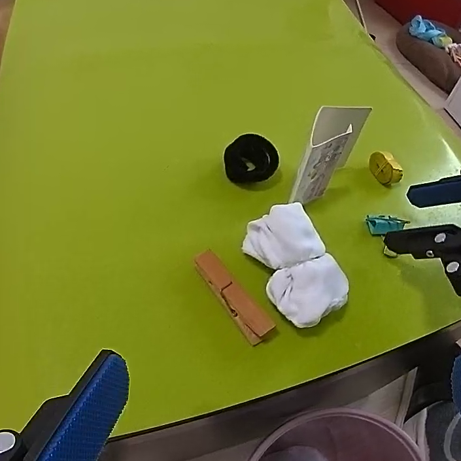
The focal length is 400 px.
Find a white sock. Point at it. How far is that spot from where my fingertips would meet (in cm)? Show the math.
Where the fingertips would meet: at (289, 351), depth: about 13.1 cm
White sock: at (305, 291), depth: about 21.5 cm
Ahead = object depth - fingertip depth = 21.5 - 13.1 = 8.4 cm
Right of the fingertips: about 0.8 cm
Down from the fingertips: about -1.0 cm
Straight-line distance = sqrt(ahead^2 + right^2 + down^2) = sqrt(8.4^2 + 0.8^2 + (-1.0)^2) = 8.5 cm
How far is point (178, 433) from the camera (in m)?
0.214
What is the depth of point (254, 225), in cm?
23.3
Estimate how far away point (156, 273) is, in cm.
22.8
